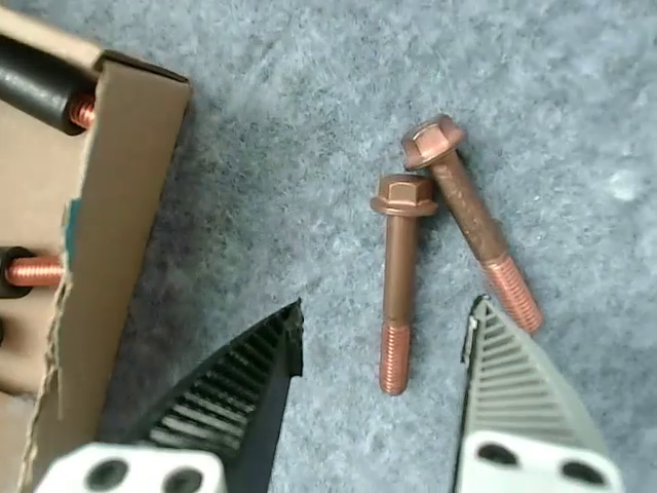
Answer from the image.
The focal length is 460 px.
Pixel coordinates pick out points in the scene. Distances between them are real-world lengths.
pixel 567,291 to pixel 492,123 dist ... 6 cm
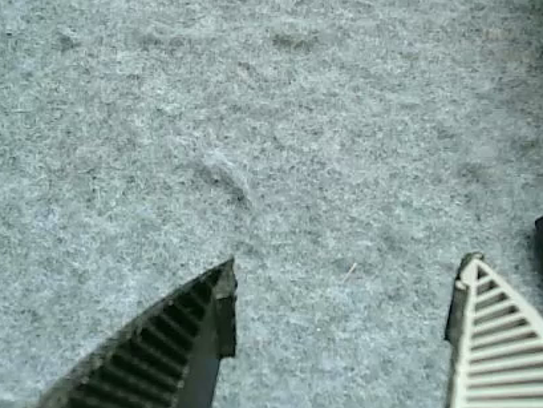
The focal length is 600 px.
pixel 502,27 to pixel 166,403 dist ... 15 cm
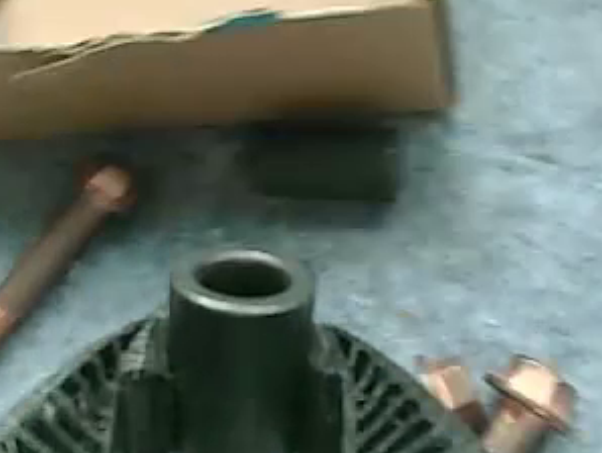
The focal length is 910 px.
pixel 491,89 to pixel 566,39 dist ... 2 cm
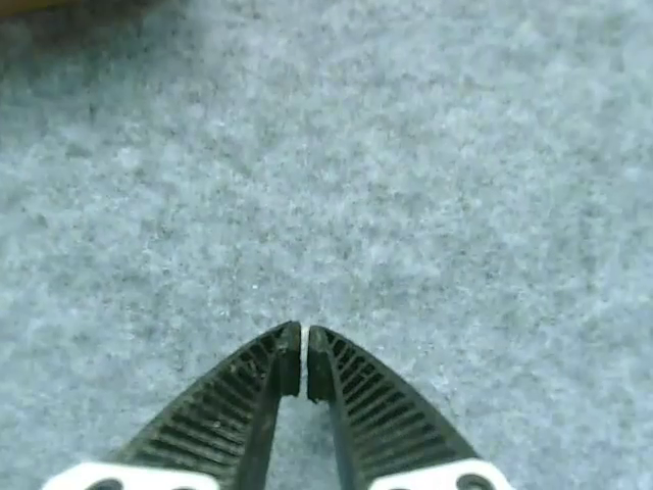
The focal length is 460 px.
pixel 608,271 to pixel 68,267 dist ... 17 cm
